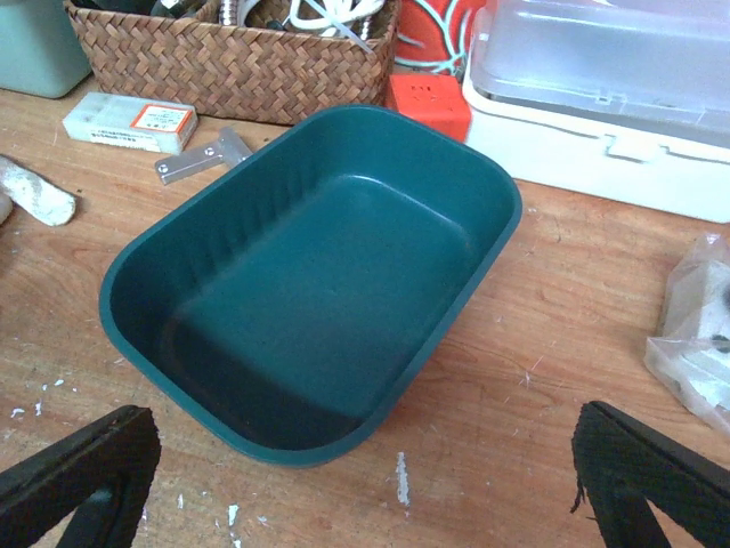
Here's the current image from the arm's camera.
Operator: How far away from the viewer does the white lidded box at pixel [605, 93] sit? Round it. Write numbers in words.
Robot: twelve inches
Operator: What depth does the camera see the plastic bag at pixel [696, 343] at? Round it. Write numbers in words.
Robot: ten inches
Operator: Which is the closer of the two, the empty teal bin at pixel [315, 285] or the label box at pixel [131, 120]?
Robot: the empty teal bin
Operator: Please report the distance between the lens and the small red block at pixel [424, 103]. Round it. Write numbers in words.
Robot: fourteen inches
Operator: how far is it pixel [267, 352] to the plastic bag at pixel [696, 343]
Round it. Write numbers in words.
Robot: ten inches
